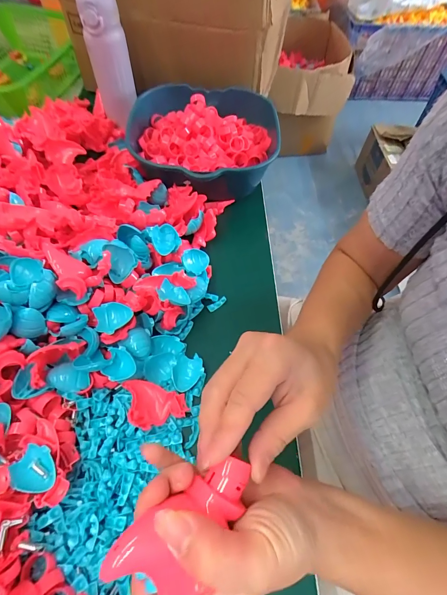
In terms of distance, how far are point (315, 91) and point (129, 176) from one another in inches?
54.21

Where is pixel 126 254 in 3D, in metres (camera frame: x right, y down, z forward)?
(-0.124, -0.055, 0.402)

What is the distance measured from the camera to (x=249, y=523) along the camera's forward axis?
0.546ft

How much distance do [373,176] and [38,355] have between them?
182.3 cm

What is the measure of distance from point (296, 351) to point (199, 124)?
0.466 meters

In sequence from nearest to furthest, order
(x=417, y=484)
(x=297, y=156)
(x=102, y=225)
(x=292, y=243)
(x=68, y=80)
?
(x=417, y=484) → (x=102, y=225) → (x=68, y=80) → (x=292, y=243) → (x=297, y=156)

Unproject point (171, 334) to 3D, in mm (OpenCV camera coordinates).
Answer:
(-68, 49, 414)

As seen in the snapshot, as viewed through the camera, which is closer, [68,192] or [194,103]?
[68,192]

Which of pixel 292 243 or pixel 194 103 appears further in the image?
pixel 292 243

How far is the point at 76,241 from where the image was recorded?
1.418ft

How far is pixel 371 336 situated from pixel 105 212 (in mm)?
411

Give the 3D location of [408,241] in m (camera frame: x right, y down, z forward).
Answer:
(0.179, -0.053, 0.299)

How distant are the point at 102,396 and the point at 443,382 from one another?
0.347m

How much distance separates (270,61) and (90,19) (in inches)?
14.46

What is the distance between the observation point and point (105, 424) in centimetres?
36.0

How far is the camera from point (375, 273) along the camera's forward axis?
1.175 ft

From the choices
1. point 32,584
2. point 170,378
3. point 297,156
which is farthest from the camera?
point 297,156

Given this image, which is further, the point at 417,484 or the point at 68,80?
the point at 68,80

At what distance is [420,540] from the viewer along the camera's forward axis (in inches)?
8.86

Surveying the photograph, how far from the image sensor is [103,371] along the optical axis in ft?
1.198

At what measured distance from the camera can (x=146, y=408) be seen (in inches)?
14.06

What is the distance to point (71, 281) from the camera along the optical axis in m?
0.355

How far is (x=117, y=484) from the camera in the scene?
32.6 cm
